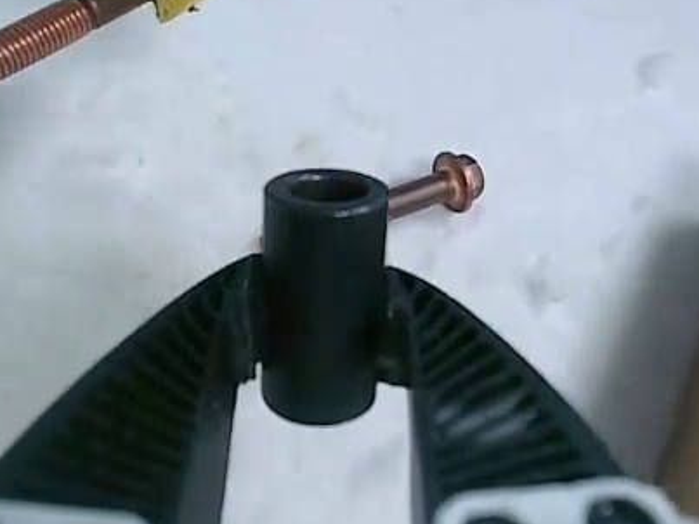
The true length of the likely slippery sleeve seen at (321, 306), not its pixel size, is 44 millimeters.
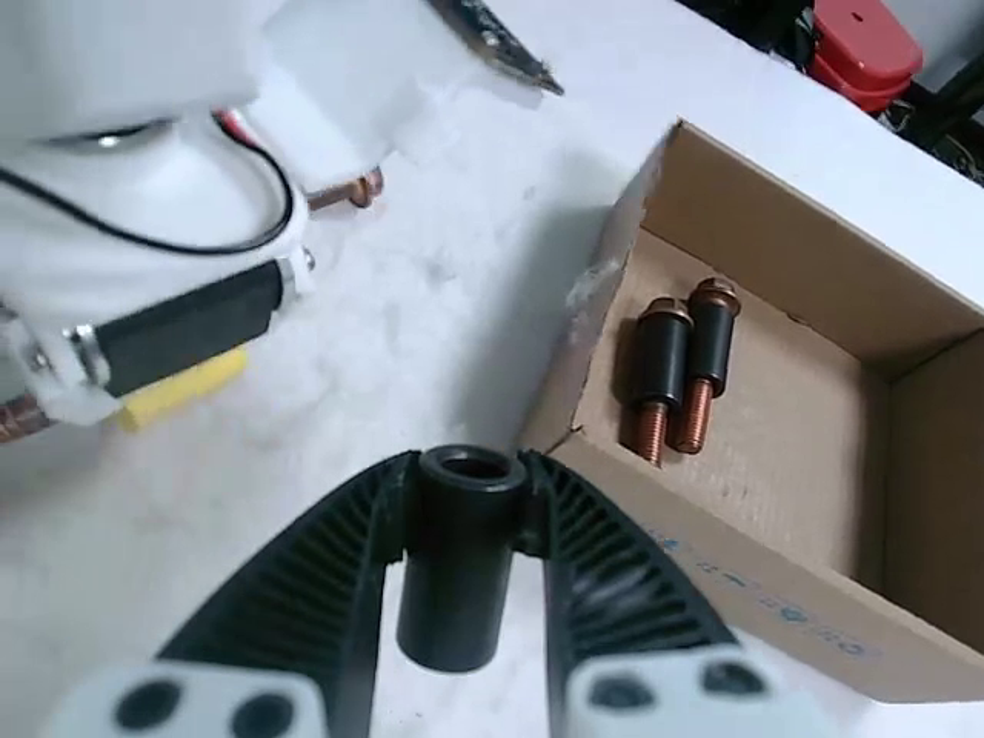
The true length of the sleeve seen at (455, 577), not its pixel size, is 42 millimeters.
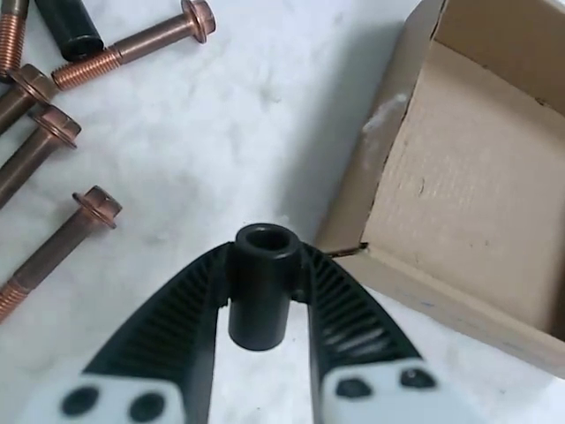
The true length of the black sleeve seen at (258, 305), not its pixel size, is 41 millimeters.
